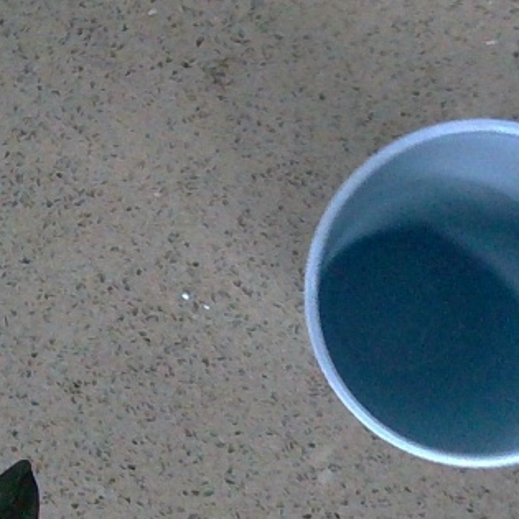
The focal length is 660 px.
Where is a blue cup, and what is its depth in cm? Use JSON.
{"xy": [481, 289], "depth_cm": 24.1}
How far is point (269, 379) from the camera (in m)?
0.251
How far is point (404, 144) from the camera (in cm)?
14.5
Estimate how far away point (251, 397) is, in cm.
25.2
